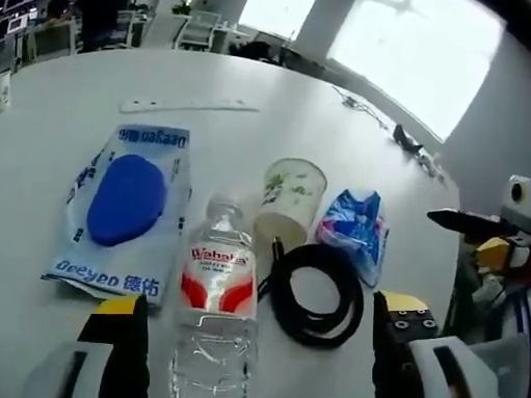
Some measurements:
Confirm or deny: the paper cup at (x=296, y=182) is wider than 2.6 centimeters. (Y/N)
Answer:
Y
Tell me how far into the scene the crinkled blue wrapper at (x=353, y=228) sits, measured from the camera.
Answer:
about 27 centimeters
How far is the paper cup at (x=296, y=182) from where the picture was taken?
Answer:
about 21 centimeters
